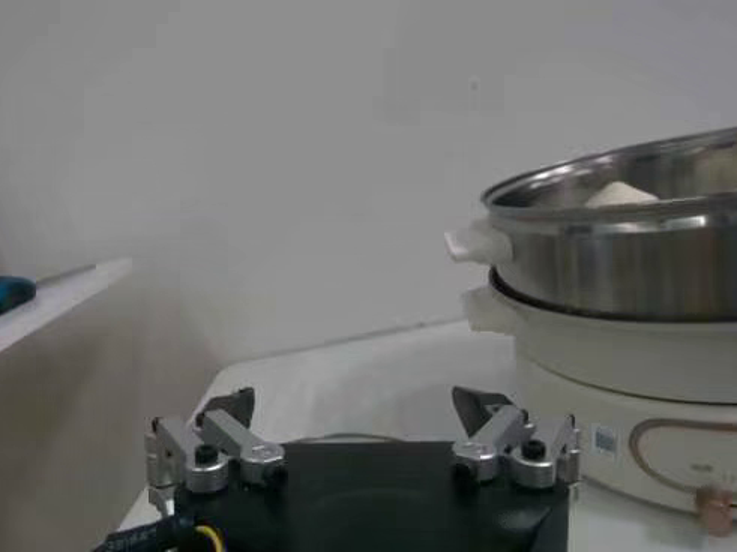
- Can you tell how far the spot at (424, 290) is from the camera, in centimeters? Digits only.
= 75.5
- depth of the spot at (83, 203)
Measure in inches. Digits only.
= 28.4
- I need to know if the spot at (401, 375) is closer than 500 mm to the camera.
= No
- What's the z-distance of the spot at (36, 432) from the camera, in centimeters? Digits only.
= 82.4
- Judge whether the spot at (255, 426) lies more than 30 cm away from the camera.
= Yes
